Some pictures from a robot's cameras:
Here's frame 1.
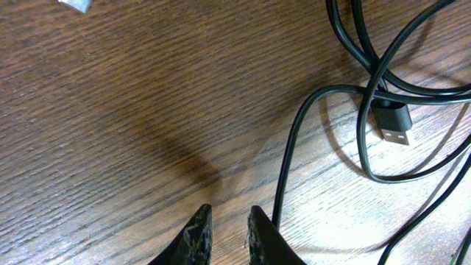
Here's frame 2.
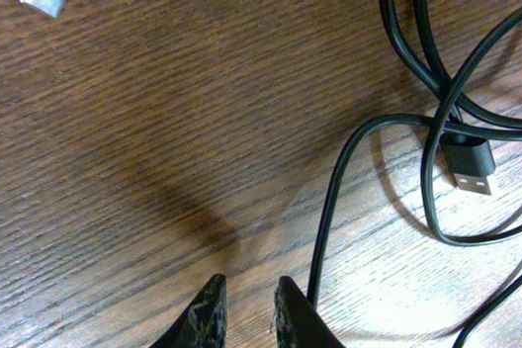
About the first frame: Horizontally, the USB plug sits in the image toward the right.
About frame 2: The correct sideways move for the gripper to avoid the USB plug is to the left.
